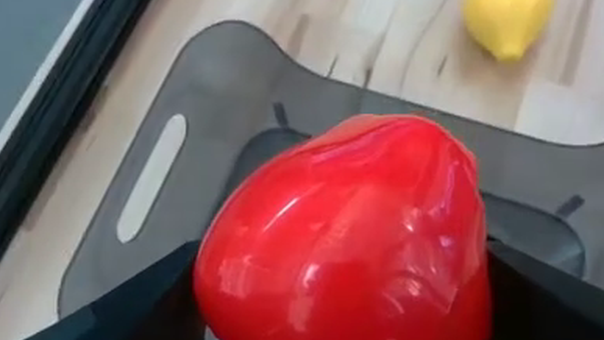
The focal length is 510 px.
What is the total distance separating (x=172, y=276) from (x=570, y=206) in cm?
20.4

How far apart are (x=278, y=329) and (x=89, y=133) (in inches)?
9.93

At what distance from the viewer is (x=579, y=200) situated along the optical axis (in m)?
0.221

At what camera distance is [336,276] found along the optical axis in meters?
0.072

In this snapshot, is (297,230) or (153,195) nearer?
(297,230)

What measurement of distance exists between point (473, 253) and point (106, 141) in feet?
0.810

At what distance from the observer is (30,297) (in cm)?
25.9

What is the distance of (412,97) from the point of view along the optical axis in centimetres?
27.2

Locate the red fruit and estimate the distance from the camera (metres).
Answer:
[344,276], 0.072 metres

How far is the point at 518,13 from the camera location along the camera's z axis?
0.242 m

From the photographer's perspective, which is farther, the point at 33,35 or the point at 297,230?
the point at 33,35

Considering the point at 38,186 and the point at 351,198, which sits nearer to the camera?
the point at 351,198

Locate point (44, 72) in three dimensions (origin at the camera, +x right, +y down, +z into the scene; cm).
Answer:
(-15.3, -5.8, 29.6)

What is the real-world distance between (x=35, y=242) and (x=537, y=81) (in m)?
0.281

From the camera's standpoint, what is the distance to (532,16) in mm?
243

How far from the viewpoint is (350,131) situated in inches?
3.59

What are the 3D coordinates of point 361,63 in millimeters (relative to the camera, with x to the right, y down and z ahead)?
(33, -59, 283)

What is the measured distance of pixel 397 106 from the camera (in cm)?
26.9
